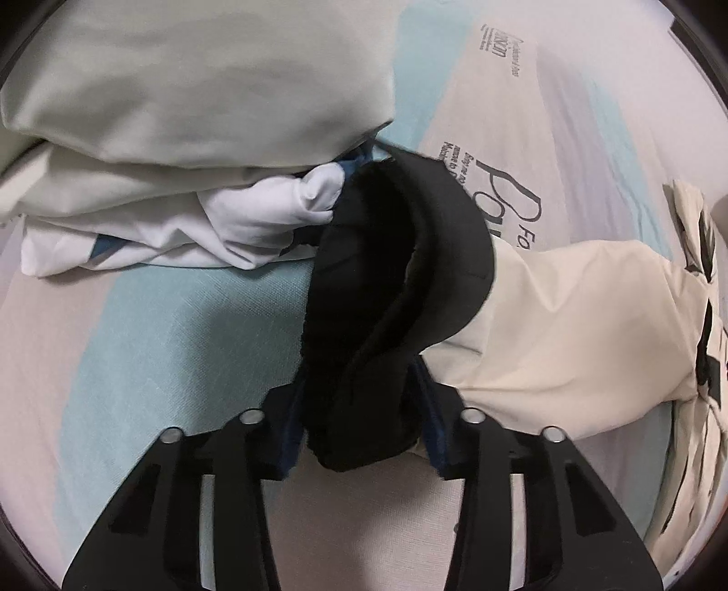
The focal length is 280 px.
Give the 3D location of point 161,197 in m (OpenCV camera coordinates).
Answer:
(-0.087, -0.045, 0.093)

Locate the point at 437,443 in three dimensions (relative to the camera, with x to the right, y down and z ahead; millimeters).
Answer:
(22, 41, 72)

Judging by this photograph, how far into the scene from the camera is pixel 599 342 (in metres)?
0.143

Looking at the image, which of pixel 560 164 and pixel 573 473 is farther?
pixel 560 164

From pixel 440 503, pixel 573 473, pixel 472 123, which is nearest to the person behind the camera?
pixel 573 473

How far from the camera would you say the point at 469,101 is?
25.3cm

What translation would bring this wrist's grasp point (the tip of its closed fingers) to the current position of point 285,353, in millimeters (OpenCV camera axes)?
(-39, -8, 7)

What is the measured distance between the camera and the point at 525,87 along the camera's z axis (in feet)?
0.987

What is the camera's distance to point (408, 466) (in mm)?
125

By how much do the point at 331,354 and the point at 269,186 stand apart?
2.47 inches

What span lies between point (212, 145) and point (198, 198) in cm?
4.0

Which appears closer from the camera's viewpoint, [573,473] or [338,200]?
[573,473]

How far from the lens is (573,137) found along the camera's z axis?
277mm

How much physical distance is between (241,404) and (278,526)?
0.071 meters

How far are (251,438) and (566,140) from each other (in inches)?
18.29

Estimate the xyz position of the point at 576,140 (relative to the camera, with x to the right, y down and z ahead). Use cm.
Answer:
(32.2, -24.1, 27.6)

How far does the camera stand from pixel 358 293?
8.9 centimetres

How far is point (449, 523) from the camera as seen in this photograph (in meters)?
0.115

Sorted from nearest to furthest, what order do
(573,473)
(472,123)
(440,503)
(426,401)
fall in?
1. (573,473)
2. (426,401)
3. (440,503)
4. (472,123)

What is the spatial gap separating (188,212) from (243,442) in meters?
0.097

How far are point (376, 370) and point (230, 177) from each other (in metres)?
0.081

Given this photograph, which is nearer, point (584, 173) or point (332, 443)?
point (332, 443)

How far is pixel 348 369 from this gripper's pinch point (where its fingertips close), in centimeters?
5.1

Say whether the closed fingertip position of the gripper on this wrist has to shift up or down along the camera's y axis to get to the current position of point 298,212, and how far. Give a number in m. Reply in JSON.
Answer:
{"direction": "up", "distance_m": 0.065}

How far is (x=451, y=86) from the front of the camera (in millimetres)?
260

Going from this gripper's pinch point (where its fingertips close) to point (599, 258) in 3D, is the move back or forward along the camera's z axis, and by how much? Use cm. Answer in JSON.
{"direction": "forward", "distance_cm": 3.3}

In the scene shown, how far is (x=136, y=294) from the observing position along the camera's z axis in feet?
0.447
